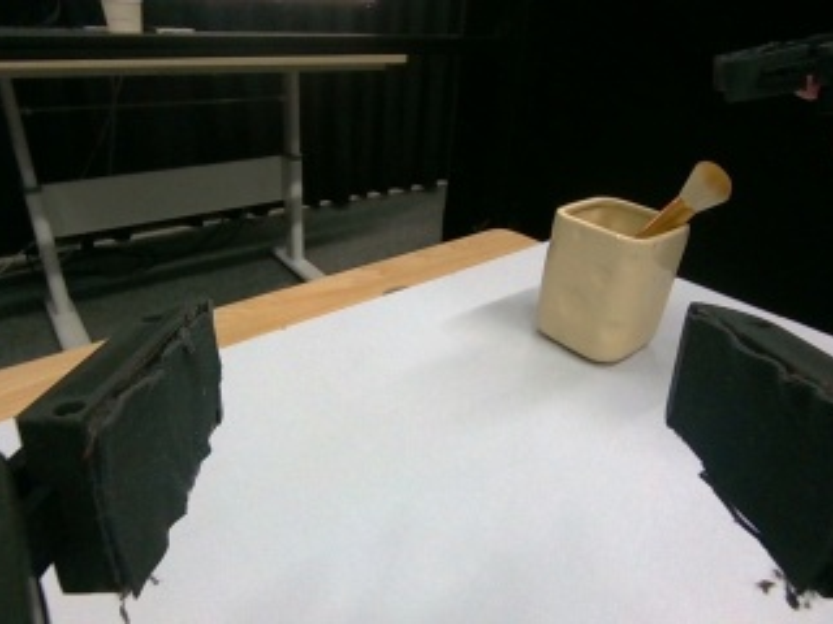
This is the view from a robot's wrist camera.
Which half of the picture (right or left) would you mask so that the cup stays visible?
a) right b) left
b) left
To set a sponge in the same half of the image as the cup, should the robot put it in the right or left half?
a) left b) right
b) right
